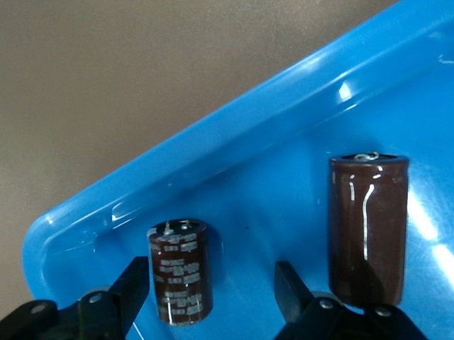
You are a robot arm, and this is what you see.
Where is the tray at pixel (245,171) relative to the brown electrolytic capacitor at pixel (369,182) in the image, left or right? left
For the gripper to move toward the brown electrolytic capacitor at pixel (369,182), is the correct image-space direction up or down? up
I need the gripper to get closer to the tray at pixel (245,171). In the image, should it go down or up? up
